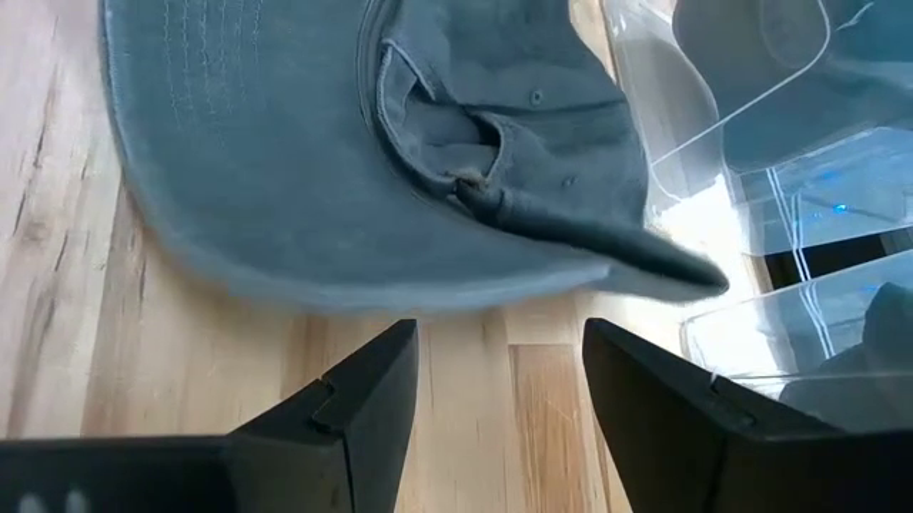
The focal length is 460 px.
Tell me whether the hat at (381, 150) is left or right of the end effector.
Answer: left
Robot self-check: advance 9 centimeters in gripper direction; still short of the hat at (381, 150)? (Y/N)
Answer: N
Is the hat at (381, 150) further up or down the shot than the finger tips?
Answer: up
